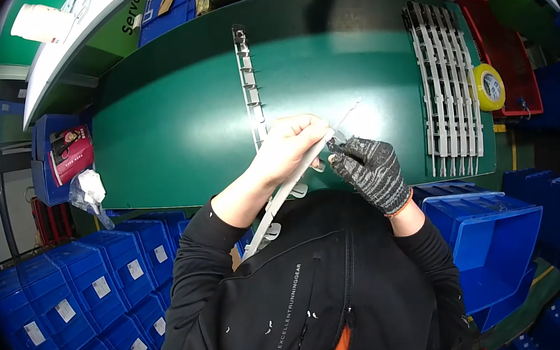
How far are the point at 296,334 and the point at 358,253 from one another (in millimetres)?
121

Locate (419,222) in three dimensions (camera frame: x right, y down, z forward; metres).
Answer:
(0.200, 0.069, 0.254)

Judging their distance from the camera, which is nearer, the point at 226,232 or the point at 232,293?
the point at 232,293

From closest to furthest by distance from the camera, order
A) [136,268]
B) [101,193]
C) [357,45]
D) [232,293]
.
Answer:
[232,293], [357,45], [101,193], [136,268]

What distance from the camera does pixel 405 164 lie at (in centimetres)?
46.0

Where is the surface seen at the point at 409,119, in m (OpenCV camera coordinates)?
(0.318, -0.137, 0.443)

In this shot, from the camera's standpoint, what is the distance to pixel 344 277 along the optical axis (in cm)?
20.2

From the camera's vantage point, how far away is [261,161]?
262 millimetres

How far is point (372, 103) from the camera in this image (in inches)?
17.99

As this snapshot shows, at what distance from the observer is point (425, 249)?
10.27 inches

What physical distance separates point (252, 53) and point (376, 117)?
1.186 ft

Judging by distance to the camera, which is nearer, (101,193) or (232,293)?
(232,293)

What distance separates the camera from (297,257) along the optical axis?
0.236 meters

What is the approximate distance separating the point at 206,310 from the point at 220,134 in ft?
1.444

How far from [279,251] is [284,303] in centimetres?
8.1

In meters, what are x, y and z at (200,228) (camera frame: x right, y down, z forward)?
(-0.124, 0.083, 0.309)

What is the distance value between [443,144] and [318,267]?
0.414 m

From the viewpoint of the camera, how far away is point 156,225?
4.140 ft

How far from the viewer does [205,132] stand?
0.549 m

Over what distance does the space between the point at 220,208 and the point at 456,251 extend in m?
0.643

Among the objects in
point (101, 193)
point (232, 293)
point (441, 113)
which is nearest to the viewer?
point (232, 293)

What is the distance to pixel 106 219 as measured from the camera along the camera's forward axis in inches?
29.29

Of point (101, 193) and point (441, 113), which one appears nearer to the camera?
point (441, 113)
